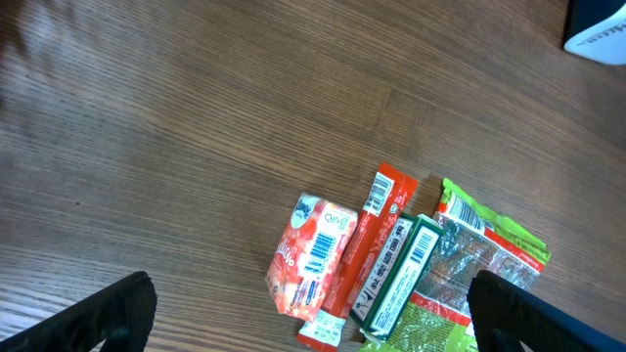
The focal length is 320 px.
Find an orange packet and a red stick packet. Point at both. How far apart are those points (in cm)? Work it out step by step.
Orange packet: at (323, 223), depth ≈ 19.1 cm
Red stick packet: at (394, 186), depth ≈ 25.3 cm
Difference across the image ≈ 6.2 cm
Depth difference = 25.3 − 19.1 = 6.2 cm
Total distance = √(difference across the image² + depth difference²) = √(6.2² + 6.2²) = 8.8 cm
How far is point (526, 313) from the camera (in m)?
0.070
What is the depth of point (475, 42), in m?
0.276
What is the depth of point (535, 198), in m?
0.305
